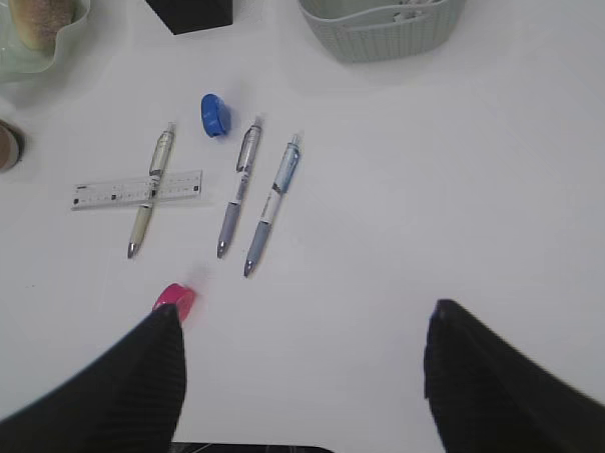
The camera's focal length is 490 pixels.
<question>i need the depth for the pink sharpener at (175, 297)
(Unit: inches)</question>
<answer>18.1</answer>
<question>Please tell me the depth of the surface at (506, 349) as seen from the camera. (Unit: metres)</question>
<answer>0.094</answer>
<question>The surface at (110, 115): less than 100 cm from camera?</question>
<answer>yes</answer>
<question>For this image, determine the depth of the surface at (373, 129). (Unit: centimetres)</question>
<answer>47.9</answer>
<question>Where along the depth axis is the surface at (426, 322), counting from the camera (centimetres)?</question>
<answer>43.1</answer>
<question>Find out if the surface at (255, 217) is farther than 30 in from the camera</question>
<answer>no</answer>
